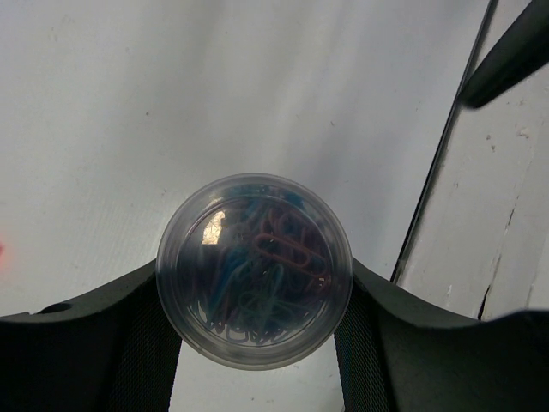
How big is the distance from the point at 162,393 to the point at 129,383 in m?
0.030

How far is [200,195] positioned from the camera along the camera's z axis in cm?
10.3

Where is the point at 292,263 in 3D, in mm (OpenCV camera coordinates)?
(6, 16, 101)

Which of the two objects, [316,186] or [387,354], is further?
[316,186]

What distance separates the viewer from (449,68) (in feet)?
1.111

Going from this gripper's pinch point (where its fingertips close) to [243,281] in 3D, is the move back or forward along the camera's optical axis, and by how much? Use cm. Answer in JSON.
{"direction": "back", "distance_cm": 4.9}

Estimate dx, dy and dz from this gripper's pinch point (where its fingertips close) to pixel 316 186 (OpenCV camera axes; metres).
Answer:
(0.049, -0.039, 0.182)

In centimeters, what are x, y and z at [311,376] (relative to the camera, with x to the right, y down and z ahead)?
(3.8, 16.7, 33.2)

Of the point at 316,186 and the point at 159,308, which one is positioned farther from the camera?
the point at 316,186

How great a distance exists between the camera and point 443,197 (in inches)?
13.30

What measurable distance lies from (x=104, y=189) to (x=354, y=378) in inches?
11.60

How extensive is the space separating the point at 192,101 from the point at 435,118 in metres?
0.243

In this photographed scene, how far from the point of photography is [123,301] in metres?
0.082

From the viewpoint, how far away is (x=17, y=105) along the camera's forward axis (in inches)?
12.26

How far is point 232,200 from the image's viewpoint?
0.331ft

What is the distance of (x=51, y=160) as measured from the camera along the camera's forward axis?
1.029ft

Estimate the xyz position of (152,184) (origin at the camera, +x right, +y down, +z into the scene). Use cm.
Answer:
(-11.6, -2.2, 32.0)

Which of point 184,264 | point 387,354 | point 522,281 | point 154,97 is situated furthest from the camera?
point 522,281

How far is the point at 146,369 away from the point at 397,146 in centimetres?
30.9

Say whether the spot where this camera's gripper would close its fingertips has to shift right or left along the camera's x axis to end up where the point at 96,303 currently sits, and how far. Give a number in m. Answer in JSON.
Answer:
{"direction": "left", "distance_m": 0.037}

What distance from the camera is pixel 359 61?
1.092 feet

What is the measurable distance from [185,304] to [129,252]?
0.248m

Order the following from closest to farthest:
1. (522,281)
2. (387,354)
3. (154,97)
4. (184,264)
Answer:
(387,354) < (184,264) < (154,97) < (522,281)

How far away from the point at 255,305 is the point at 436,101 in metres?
0.324

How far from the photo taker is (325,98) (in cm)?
33.1

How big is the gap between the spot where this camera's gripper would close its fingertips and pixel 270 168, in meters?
0.187

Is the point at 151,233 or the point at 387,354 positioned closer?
the point at 387,354
